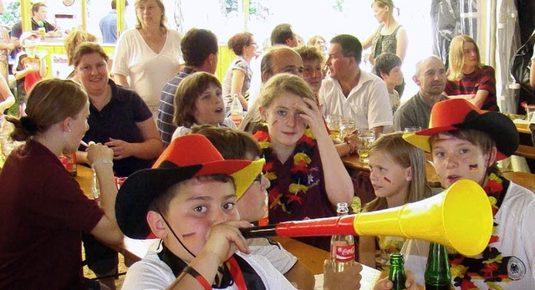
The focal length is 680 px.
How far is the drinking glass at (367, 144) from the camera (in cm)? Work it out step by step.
Edge pixels: (367, 130), (365, 163)
True span ≈ 23.0 cm
Span in pixels = √((367 − 365)² + (163 − 130)²) = 33 px
Distance = focal length × true span / span in pixels = 680 × 23.0 / 33 = 473.9 cm
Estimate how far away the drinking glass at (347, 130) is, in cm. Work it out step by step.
Edge pixels: (343, 119), (342, 139)
True span ≈ 15.0 cm
Span in pixels = √((343 − 342)² + (139 − 119)²) = 20 px
Distance = focal length × true span / span in pixels = 680 × 15.0 / 20 = 510.0 cm
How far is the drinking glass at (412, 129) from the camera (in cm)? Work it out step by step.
Edge pixels: (403, 130), (421, 129)
True span ≈ 11.1 cm
Span in pixels = √((421 − 403)² + (130 − 129)²) = 18 px
Distance = focal length × true span / span in pixels = 680 × 11.1 / 18 = 419.3 cm
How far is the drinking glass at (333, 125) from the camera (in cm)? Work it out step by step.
Edge pixels: (335, 114), (333, 138)
True span ≈ 18.1 cm
Span in pixels = √((335 − 333)² + (138 − 114)²) = 24 px
Distance = focal length × true span / span in pixels = 680 × 18.1 / 24 = 512.8 cm
